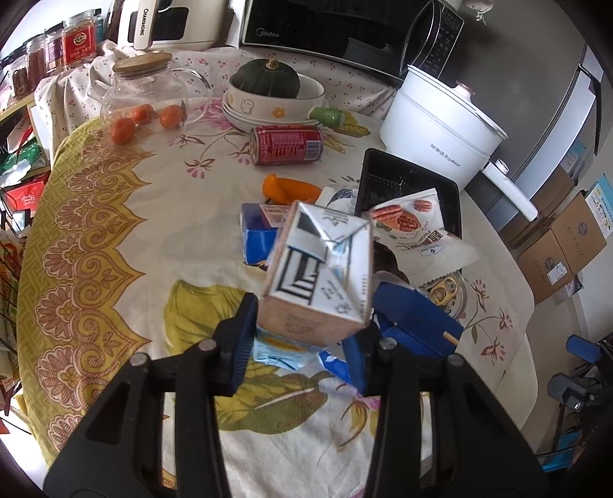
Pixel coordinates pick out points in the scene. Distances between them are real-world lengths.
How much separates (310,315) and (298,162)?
0.254 meters

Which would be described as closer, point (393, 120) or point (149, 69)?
point (149, 69)

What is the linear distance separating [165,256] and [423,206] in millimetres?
230

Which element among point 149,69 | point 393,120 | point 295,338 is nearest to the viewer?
point 295,338

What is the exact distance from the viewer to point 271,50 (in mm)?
347

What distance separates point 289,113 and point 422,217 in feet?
0.716

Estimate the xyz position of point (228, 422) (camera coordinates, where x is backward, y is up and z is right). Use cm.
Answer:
(-12.6, -12.9, -4.8)

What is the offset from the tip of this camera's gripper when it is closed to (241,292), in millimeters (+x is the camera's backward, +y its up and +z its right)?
(-58, -8, -45)

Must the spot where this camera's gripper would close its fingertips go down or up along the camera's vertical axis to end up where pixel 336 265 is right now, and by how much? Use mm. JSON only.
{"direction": "up", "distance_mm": 26}

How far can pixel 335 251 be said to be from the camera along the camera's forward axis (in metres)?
0.086

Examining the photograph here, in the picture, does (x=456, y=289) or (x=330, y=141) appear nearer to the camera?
(x=456, y=289)

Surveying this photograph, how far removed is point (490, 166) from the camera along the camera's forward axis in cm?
33.7

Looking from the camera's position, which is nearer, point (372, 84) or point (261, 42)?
point (261, 42)

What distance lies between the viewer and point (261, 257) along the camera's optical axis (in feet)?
0.595

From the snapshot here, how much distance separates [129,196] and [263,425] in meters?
0.256

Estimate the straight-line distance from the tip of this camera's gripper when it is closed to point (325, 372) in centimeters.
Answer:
8.1

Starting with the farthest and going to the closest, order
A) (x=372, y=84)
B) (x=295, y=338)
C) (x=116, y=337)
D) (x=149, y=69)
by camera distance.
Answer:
(x=372, y=84) > (x=149, y=69) > (x=116, y=337) > (x=295, y=338)

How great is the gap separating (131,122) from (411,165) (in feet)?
1.234

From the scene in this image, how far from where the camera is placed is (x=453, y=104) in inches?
9.89

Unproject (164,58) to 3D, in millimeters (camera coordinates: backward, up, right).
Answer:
(-187, 223, -161)

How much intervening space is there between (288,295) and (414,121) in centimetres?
38.2

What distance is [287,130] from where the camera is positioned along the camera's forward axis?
0.871 ft

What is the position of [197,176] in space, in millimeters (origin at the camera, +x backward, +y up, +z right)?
(-252, 76, -115)

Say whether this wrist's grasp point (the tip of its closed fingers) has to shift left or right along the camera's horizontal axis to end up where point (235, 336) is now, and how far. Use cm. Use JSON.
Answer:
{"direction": "left", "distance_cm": 2.4}

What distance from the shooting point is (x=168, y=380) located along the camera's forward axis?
0.210ft

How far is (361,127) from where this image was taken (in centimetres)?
44.1

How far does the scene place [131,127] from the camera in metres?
0.251
